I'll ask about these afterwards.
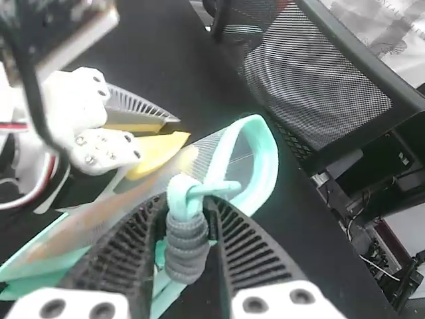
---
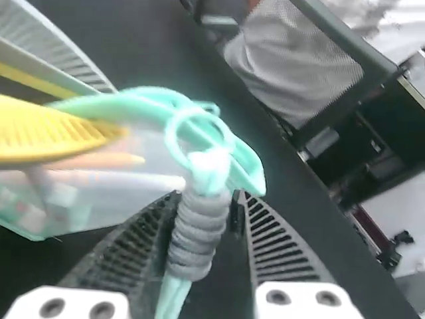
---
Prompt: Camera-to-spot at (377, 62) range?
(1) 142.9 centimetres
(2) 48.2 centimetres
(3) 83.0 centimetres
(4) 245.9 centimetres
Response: 2

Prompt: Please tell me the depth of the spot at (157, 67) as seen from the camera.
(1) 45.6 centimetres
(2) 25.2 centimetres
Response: 1

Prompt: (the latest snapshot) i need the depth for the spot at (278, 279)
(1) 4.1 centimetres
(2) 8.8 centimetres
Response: 2

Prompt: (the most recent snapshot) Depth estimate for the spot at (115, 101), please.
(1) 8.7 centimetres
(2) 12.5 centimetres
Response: 2

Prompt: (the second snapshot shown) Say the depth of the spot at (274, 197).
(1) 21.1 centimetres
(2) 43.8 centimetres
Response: 2

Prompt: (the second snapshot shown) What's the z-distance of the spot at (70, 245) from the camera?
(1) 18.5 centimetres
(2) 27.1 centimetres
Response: 2

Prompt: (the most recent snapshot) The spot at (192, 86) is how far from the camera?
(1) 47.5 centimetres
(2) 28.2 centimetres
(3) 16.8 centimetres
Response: 1

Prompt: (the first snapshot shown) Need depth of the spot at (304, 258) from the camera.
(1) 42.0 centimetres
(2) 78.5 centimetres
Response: 1

